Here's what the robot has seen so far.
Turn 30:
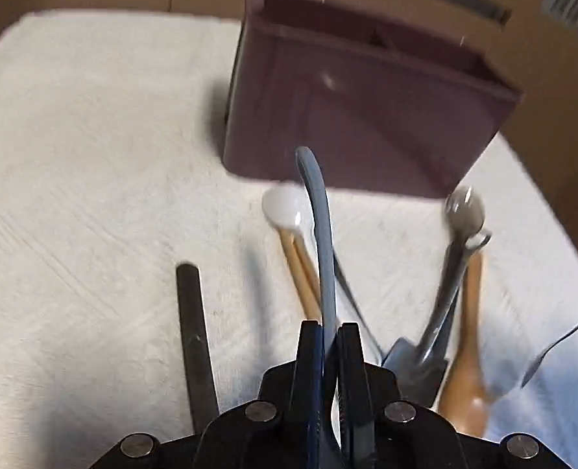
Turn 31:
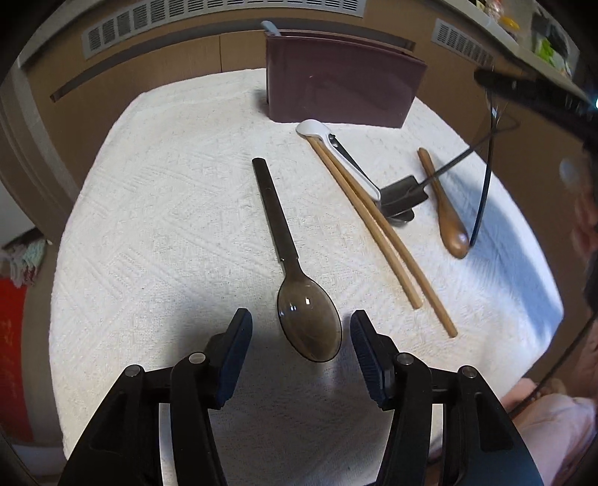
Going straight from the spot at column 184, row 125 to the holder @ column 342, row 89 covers 186 mm.
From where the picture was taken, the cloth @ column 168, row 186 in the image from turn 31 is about 169 mm away.
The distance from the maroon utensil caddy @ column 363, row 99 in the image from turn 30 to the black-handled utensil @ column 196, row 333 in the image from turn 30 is 153 mm.
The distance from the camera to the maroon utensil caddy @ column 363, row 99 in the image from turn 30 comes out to 214 mm.
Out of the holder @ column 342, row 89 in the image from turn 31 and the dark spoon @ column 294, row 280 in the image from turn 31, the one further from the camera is the holder.
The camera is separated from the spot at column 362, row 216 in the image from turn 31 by 165 mm.
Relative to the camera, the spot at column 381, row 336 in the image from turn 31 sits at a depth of 91 mm.
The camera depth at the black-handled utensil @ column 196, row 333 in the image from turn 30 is 181 mm.
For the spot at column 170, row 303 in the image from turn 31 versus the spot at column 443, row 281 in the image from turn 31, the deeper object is the spot at column 443, row 281 in the image from turn 31.
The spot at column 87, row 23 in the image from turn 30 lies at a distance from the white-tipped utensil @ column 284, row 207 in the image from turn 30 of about 316 mm.
